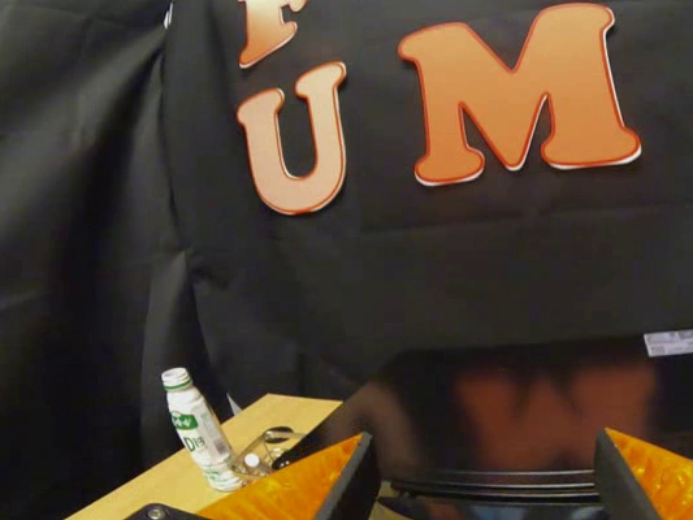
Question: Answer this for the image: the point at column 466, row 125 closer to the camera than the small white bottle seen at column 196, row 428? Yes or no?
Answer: no

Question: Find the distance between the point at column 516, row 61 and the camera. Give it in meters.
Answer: 0.512 meters

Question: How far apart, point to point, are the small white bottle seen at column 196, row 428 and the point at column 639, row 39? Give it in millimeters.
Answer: 782 millimeters

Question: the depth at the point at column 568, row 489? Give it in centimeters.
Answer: 13.6 centimeters

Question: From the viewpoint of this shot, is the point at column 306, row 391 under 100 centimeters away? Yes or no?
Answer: yes

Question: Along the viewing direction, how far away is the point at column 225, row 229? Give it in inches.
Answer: 34.6 inches

